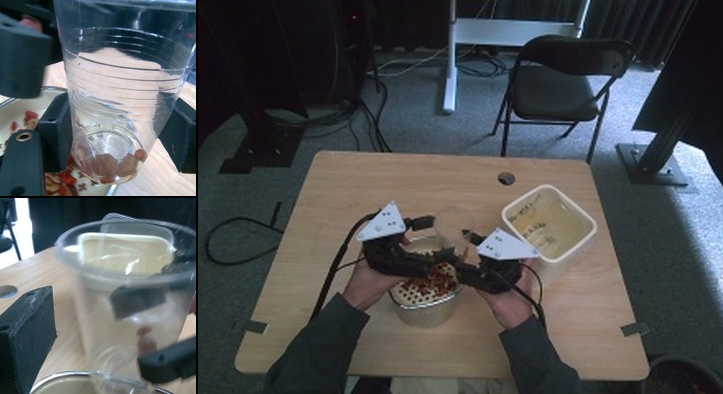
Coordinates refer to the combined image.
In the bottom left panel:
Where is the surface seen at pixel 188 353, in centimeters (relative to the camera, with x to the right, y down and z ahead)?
(4.3, 2.7, 10.4)

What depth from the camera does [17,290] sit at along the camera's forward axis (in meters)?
0.485

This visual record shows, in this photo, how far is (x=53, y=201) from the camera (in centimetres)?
144.1

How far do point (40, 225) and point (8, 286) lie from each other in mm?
1106

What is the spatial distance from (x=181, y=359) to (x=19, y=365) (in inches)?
2.86

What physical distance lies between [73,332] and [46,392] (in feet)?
0.744

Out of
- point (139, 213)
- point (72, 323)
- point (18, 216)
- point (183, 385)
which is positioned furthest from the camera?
point (18, 216)

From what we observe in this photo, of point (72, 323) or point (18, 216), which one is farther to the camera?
point (18, 216)

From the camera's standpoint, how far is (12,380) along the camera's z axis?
2.88 inches

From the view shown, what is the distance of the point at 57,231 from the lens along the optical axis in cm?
155.7

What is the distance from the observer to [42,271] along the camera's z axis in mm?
553

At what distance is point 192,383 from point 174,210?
1160 mm

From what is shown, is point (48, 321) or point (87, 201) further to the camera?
point (87, 201)

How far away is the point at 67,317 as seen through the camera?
42.4cm

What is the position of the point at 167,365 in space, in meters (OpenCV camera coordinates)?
(0.033, 0.033, 0.103)

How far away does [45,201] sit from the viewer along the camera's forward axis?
1.422 m

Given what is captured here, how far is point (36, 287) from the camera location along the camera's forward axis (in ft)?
1.636
